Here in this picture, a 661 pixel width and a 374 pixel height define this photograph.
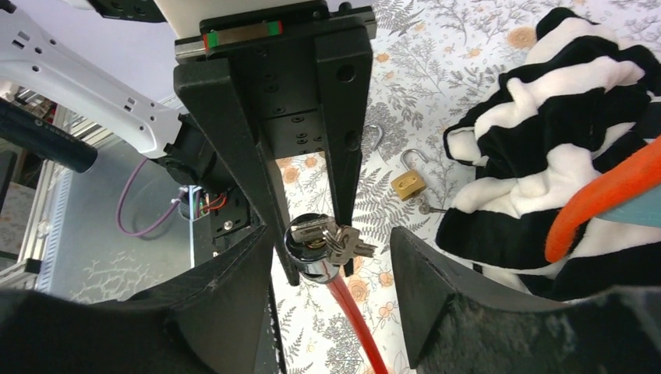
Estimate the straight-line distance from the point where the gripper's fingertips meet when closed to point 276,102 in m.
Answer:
0.065

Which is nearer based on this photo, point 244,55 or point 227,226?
point 244,55

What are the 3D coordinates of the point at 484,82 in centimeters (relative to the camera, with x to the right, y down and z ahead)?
(21.6, -15.5, 48.1)

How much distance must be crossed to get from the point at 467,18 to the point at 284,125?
50.3 cm

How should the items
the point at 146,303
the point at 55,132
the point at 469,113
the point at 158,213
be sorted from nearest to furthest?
1. the point at 146,303
2. the point at 469,113
3. the point at 158,213
4. the point at 55,132

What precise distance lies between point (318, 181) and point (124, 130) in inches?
10.39

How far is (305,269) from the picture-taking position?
15.9 centimetres

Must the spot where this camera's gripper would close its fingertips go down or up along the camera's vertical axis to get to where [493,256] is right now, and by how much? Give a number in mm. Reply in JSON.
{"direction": "down", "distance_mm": 47}

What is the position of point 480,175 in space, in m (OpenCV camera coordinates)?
(0.171, -0.018, 0.392)

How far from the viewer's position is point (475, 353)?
0.060 metres

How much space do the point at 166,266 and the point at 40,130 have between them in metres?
0.422

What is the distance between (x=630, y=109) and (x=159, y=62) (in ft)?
2.540

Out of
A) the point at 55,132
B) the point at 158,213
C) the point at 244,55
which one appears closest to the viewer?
the point at 244,55

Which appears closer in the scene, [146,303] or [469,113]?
[146,303]

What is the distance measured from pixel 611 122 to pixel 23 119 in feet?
3.052

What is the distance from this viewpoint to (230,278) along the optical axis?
88mm

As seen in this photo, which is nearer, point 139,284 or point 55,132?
point 139,284

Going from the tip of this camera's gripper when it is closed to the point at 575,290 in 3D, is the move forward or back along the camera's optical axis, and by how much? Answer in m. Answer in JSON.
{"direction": "forward", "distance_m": 0.126}

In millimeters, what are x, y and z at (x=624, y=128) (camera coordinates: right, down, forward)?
(271, -58, 311)

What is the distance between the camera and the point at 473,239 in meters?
0.356

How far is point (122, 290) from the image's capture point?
57.1 cm

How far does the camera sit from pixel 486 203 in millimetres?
359

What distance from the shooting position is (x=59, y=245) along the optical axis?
0.691m

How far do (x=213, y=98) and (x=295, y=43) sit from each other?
0.037 metres

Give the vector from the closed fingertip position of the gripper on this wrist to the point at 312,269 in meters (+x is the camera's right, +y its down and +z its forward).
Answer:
(-0.009, 0.019, 0.008)

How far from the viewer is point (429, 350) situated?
3.49 inches

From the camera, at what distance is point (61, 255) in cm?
67.4
